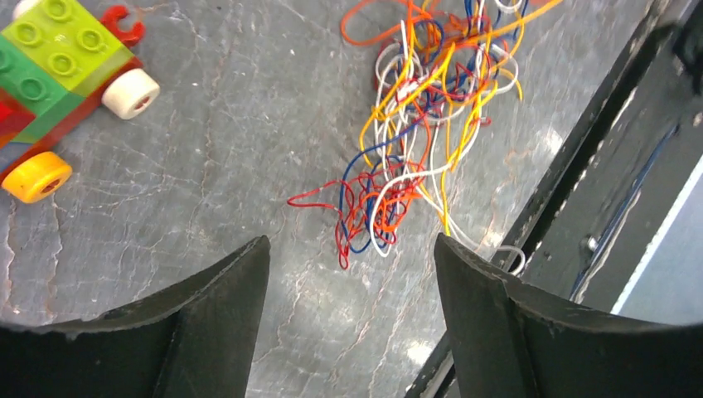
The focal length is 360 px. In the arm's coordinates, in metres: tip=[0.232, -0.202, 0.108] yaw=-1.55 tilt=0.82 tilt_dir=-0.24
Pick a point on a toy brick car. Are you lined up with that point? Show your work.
Toy brick car: at (71, 70)
Where the gripper would land if lowered vertically: (314, 215)
Error right in the image ≈ -0.114 m
Error up in the image ≈ 0.075 m
Image right, in the arm's axes = (cos(yaw), sin(yaw)) = (cos(-1.55), sin(-1.55)) = (0.021, -1.000)
Image up, in the arm's axes = (-sin(yaw), cos(yaw)) = (1.000, 0.021)
Move = error right × image right + error up × image up = -0.114 × (0.021, -1.000) + 0.075 × (1.000, 0.021) = (0.073, 0.116) m
New position = tip + move = (0.232, -0.202) + (0.073, 0.116) = (0.305, -0.086) m
Distance to move = √(0.073² + 0.116²) = 0.137 m
Lined up (within 0.02 m)? 0.137 ≥ 0.02, so no
